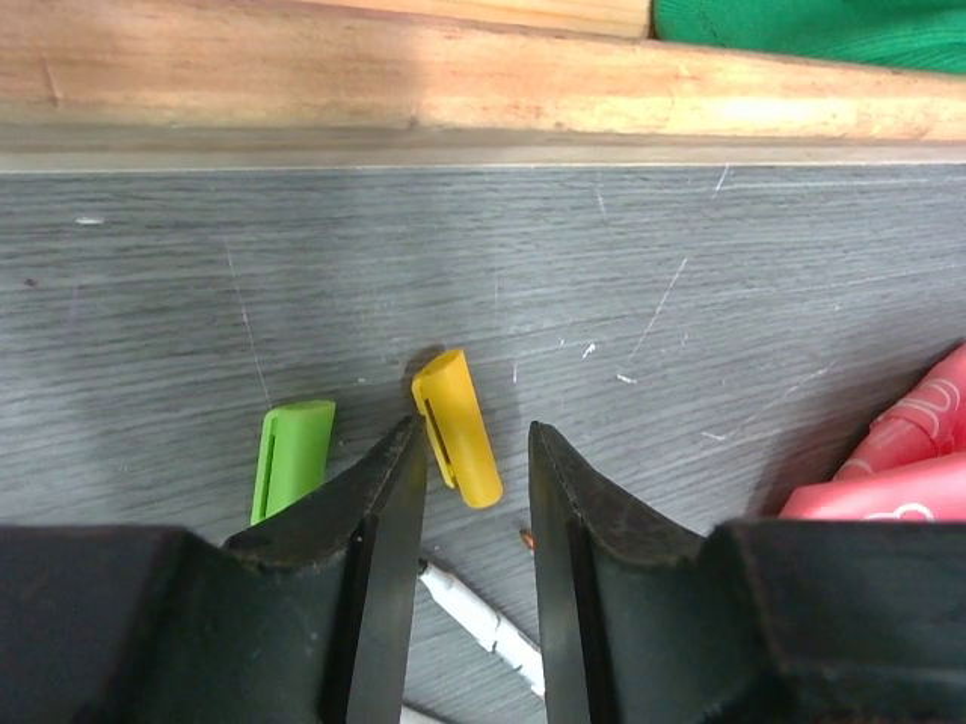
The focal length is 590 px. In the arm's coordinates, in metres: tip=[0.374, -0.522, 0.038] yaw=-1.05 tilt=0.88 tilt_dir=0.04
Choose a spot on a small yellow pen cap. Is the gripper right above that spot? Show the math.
Small yellow pen cap: pixel (444, 392)
Going straight down, the gripper lands at: (473, 430)
Gap right in the image ≈ -0.008 m
Gap up in the image ≈ 0.010 m
Image right, in the arm's axes = (cos(yaw), sin(yaw)) = (cos(-1.05), sin(-1.05)) = (0.498, -0.867)
Image up, in the arm's axes = (-sin(yaw), cos(yaw)) = (0.867, 0.498)
Move = gap right × image right + gap up × image up = -0.008 × (0.498, -0.867) + 0.010 × (0.867, 0.498) = (0.005, 0.012) m
Goal = tip + move = (0.374, -0.522) + (0.005, 0.012) = (0.379, -0.510) m
Distance to move = √(0.005² + 0.012²) = 0.013 m
Lined up (within 0.02 m)? 0.013 < 0.02, so yes
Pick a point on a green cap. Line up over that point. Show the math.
Green cap: pixel (296, 430)
Going straight down, the gripper lands at: (473, 430)
Gap right in the image ≈ -0.042 m
Gap up in the image ≈ 0.005 m
Image right, in the arm's axes = (cos(yaw), sin(yaw)) = (cos(-1.05), sin(-1.05)) = (0.498, -0.867)
Image up, in the arm's axes = (-sin(yaw), cos(yaw)) = (0.867, 0.498)
Move = gap right × image right + gap up × image up = -0.042 × (0.498, -0.867) + 0.005 × (0.867, 0.498) = (-0.017, 0.039) m
Goal = tip + move = (0.374, -0.522) + (-0.017, 0.039) = (0.357, -0.483) m
Distance to move = √((-0.017)² + 0.039²) = 0.043 m
Already lined up (within 0.02 m)? 0.043 ≥ 0.02, so no
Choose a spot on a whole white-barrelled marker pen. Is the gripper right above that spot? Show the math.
Whole white-barrelled marker pen: pixel (491, 629)
Going straight down, the gripper lands at: (473, 430)
Gap right in the image ≈ 0.010 m
Gap up in the image ≈ -0.060 m
Image right, in the arm's axes = (cos(yaw), sin(yaw)) = (cos(-1.05), sin(-1.05)) = (0.498, -0.867)
Image up, in the arm's axes = (-sin(yaw), cos(yaw)) = (0.867, 0.498)
Move = gap right × image right + gap up × image up = 0.010 × (0.498, -0.867) + (-0.060) × (0.867, 0.498) = (-0.047, -0.039) m
Goal = tip + move = (0.374, -0.522) + (-0.047, -0.039) = (0.327, -0.561) m
Distance to move = √((-0.047)² + (-0.039)²) = 0.061 m
Lined up (within 0.02 m)? 0.061 ≥ 0.02, so no
